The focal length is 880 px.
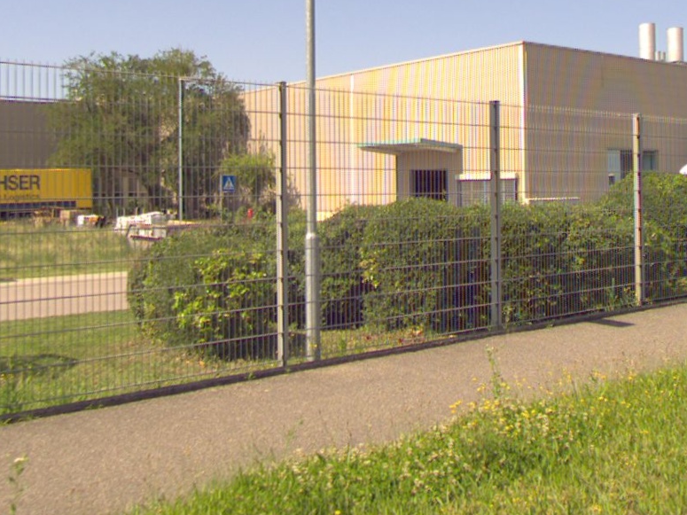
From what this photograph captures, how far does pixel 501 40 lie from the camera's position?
49881 millimetres

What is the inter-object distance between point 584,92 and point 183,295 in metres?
47.2

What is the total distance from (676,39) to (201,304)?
78.1m

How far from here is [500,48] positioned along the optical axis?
5016cm

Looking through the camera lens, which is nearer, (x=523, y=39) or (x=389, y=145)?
(x=523, y=39)

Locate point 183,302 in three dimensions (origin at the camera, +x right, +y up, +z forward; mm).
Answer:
(-1628, -438, 9014)

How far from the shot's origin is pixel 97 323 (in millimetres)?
15266

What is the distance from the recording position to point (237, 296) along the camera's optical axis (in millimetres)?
8988

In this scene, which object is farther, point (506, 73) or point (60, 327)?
point (506, 73)

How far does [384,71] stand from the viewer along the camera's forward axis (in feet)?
190

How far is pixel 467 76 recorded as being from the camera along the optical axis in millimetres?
52313

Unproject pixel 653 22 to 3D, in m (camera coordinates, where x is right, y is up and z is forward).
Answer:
(26.83, 19.55, 75.38)

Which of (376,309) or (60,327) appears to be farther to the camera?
(60,327)

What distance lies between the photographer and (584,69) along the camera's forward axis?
52.3m

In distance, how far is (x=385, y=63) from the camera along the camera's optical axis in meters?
57.9

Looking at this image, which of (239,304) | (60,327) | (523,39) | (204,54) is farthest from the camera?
(204,54)

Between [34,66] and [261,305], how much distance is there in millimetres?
4641

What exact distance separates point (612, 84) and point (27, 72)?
2090 inches

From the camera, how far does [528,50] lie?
49.1m

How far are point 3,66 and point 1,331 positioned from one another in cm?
1055

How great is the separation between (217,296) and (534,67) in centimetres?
4367

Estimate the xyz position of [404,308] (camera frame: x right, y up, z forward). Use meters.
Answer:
(0.71, -0.56, 10.42)

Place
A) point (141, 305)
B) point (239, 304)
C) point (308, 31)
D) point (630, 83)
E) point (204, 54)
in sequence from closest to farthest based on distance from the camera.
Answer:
point (308, 31), point (239, 304), point (141, 305), point (630, 83), point (204, 54)
